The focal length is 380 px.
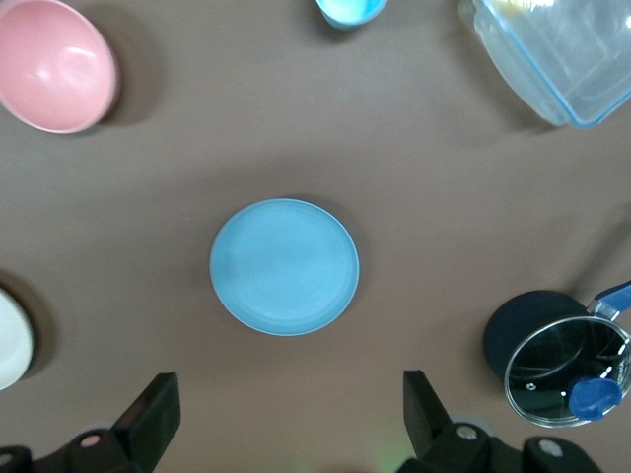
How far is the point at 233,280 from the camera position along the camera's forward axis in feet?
1.77

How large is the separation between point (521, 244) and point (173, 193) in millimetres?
482

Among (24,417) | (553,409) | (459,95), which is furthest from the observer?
(24,417)

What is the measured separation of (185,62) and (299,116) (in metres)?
0.15

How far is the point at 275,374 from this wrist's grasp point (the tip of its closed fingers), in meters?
0.46

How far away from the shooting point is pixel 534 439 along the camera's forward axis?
0.326 feet

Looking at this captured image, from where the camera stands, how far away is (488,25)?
0.39 m

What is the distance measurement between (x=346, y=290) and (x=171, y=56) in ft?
1.23

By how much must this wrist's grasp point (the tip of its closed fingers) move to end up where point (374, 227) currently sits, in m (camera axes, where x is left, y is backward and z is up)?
(-0.088, -0.360, 0.075)

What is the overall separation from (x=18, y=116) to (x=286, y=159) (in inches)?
12.16

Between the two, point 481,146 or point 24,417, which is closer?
point 481,146

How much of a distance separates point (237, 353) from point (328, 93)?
39.6 centimetres

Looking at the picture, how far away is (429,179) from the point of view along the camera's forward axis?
50.4cm

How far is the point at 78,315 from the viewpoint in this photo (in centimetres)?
56.0

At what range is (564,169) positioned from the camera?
0.49 m

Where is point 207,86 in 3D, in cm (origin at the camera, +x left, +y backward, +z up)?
(13.6, -46.6, 18.6)

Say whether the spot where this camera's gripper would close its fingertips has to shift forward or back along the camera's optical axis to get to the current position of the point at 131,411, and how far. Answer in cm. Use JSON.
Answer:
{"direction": "back", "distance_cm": 4.4}

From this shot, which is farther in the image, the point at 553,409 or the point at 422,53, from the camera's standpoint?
the point at 553,409

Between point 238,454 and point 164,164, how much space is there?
0.49 m

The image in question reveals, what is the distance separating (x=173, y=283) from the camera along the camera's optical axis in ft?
1.79

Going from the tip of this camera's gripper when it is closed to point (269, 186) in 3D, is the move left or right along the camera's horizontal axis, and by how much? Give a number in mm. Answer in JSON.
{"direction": "left", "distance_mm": 54}

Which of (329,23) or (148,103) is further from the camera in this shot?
(148,103)

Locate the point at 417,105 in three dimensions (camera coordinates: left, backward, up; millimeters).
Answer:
(-124, -474, 165)

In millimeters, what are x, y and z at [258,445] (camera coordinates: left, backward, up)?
(99, -632, -347)

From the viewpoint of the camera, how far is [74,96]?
45.1 centimetres

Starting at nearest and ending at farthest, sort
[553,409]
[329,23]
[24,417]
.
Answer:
[329,23], [553,409], [24,417]

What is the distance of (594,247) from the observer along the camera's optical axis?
52.8 centimetres
